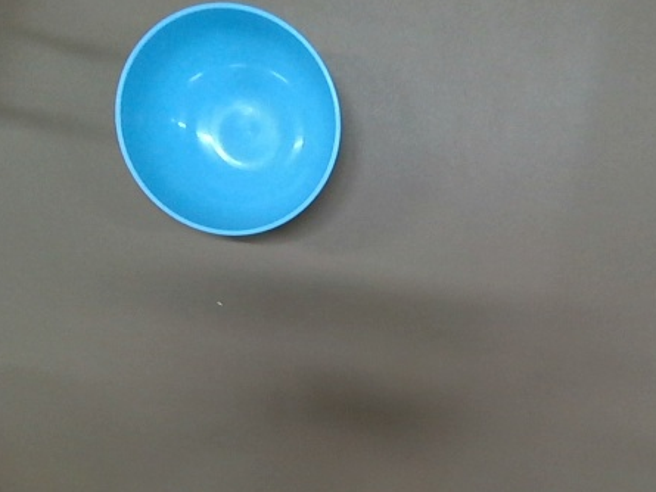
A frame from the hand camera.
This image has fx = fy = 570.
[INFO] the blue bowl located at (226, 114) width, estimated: 13.3 centimeters.
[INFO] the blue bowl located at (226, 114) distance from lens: 37.4 centimeters.
